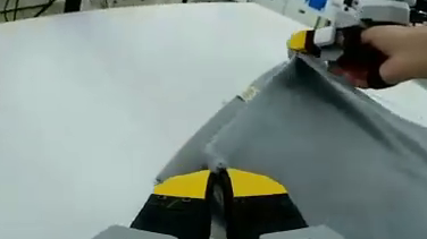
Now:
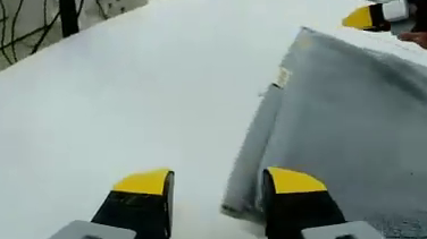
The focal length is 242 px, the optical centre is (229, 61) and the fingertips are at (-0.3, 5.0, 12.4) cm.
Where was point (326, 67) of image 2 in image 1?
[291, 92]
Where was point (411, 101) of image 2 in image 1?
[367, 140]
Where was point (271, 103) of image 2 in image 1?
[228, 112]
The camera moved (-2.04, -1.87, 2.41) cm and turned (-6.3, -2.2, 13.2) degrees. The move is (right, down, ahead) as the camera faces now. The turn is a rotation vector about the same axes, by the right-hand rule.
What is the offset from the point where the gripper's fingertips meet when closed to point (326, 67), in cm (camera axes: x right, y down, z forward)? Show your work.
Same point in image 1: (291, 92)
Lens distortion: too large to triangulate
Estimated depth ≈ 29.8 cm
Right of the camera ≈ 12.8 cm
Down from the camera ≈ 0.7 cm
From the fingertips = (right, down, depth) - fingertips = (12.8, 0.7, 29.8) - (-0.3, 5.0, 12.4) = (13.1, -4.3, 17.4) cm
Between the fingers? no
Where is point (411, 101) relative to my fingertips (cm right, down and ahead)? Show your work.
Same point in image 1: (367, 140)
Lens distortion: too large to triangulate
Estimated depth ≈ 23.8 cm
Right of the camera ≈ 23.2 cm
Down from the camera ≈ 5.0 cm
From the fingertips = (right, down, depth) - fingertips = (23.2, 5.0, 23.8) - (-0.3, 5.0, 12.4) = (23.5, 0.0, 11.4) cm
Between the fingers? no
